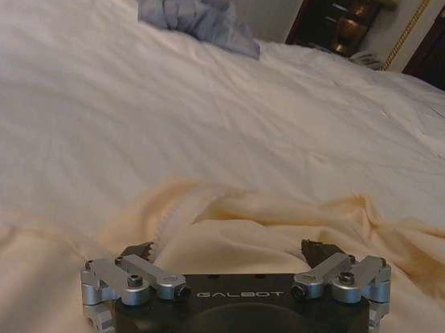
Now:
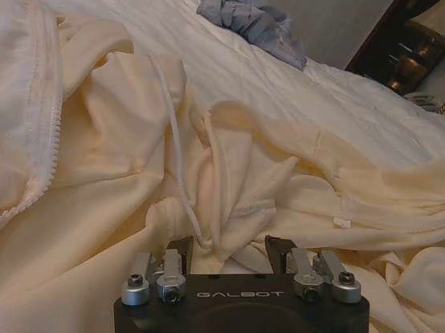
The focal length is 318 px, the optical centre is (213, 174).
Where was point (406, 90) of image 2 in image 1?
[351, 51]
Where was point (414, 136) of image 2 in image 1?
[380, 107]
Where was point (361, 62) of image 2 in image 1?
[301, 30]
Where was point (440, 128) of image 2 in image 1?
[400, 93]
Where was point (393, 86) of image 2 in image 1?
[338, 49]
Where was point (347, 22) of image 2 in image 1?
out of view
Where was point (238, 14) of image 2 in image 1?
[183, 13]
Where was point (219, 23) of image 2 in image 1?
[165, 25]
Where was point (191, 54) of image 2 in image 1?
[154, 81]
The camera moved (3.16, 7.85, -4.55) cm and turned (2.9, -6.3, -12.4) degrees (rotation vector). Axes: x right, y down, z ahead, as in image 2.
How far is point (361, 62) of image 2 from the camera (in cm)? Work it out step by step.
Same point in image 1: (301, 30)
Lens distortion: small
Without the rotation = (301, 30) rotated by (-2.9, 6.3, 12.4) degrees = (366, 70)
Parallax in y = 70 − 62 = 8 px, too small to triangulate
Estimated depth ≈ 339.0 cm
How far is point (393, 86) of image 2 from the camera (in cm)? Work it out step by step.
Same point in image 1: (338, 49)
Lens distortion: small
Without the rotation = (338, 49) rotated by (-2.9, 6.3, 12.4) degrees = (401, 95)
Parallax in y = 95 − 86 = 9 px, too small to triangulate
Estimated depth ≈ 236.6 cm
